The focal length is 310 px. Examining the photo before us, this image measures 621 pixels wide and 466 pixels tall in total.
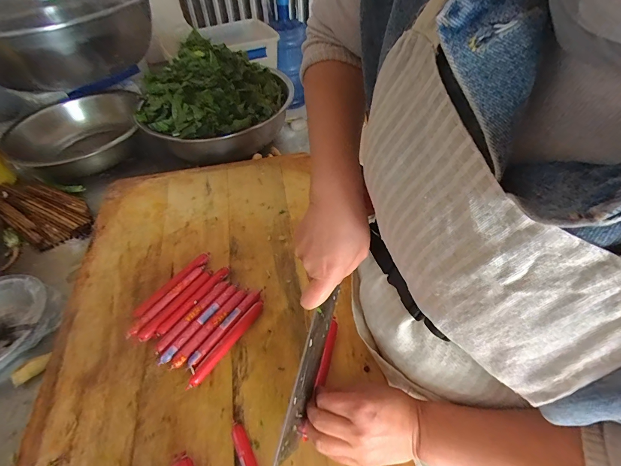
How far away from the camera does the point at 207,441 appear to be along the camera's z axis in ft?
1.209

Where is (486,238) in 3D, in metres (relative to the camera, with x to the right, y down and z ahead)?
(0.089, 0.003, 0.159)

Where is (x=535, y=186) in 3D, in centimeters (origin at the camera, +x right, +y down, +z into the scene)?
(10.1, -2.1, 14.1)

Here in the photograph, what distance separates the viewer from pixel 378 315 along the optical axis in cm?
36.7

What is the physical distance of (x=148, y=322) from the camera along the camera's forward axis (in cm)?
45.4

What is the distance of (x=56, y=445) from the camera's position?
36.8 centimetres

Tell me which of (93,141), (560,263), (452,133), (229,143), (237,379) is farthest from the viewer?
(93,141)

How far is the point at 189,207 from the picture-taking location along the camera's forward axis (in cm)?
63.2

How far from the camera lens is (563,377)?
6.14 inches

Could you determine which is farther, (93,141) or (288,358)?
(93,141)

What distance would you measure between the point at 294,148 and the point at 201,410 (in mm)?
1382

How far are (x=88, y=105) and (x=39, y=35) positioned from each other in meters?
0.191

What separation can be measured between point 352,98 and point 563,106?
24.9 centimetres

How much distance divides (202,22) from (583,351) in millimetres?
1621

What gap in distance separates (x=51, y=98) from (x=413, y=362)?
1.241 metres

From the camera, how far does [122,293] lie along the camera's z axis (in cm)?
50.2

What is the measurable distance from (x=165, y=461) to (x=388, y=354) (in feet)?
0.926

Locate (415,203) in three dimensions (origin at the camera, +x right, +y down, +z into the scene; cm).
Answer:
(6.7, -1.9, 20.0)

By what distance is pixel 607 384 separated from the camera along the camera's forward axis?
0.462 feet

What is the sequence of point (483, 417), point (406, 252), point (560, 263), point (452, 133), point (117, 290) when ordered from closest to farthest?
point (560, 263), point (452, 133), point (406, 252), point (483, 417), point (117, 290)

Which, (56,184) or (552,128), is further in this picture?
(56,184)

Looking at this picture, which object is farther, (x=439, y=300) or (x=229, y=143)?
(x=229, y=143)

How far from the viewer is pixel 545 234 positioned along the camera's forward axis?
137mm
